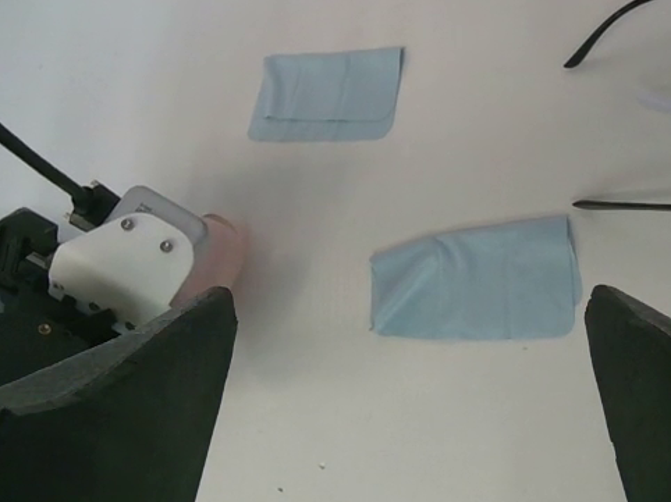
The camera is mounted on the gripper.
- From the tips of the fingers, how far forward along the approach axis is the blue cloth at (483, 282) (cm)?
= 12.8
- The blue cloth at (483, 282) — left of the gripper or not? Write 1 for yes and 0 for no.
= 0
